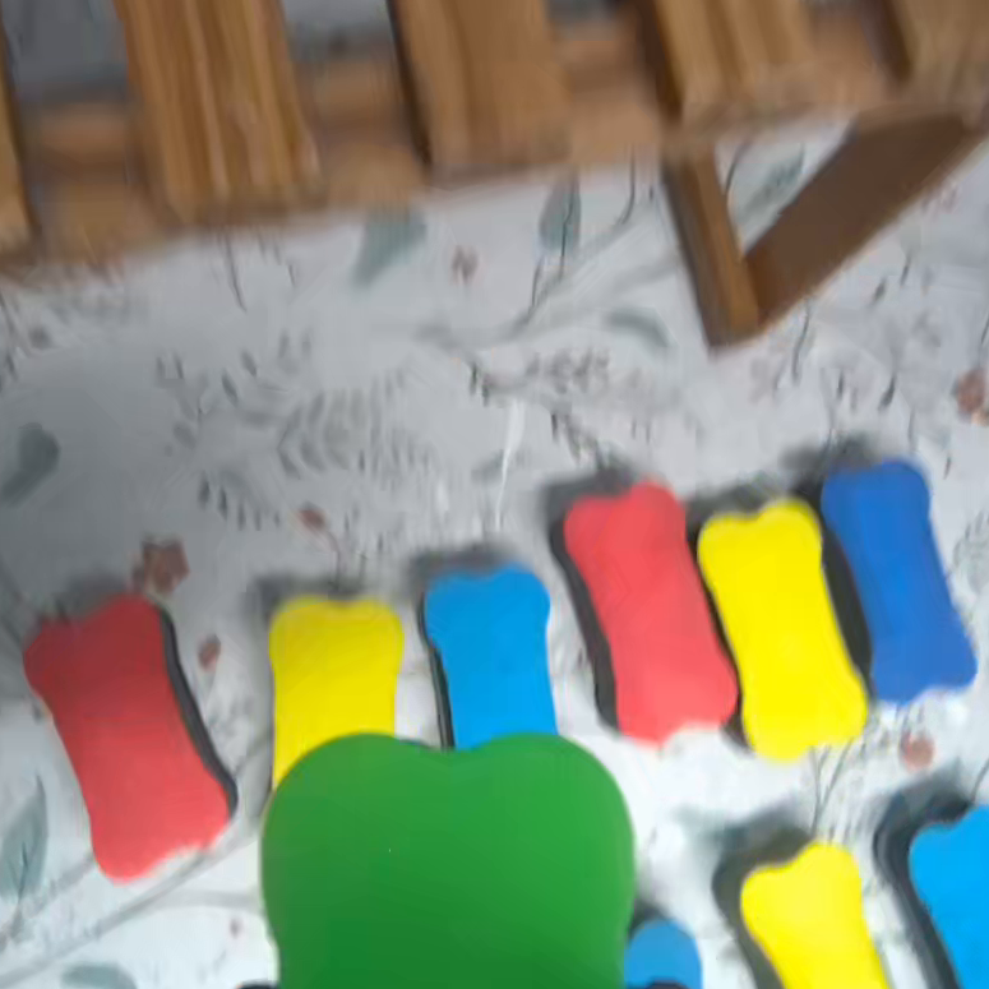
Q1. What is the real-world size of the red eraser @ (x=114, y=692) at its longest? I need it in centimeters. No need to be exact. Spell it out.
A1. seven centimetres

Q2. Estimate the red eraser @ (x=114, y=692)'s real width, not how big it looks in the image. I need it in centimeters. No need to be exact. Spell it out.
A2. three centimetres

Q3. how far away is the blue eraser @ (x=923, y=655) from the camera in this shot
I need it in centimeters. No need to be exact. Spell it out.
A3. twenty-six centimetres

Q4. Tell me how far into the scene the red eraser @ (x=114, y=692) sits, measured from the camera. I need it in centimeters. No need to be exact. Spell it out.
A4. twenty-three centimetres

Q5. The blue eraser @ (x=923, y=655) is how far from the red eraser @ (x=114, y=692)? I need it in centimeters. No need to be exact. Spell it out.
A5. twenty-four centimetres

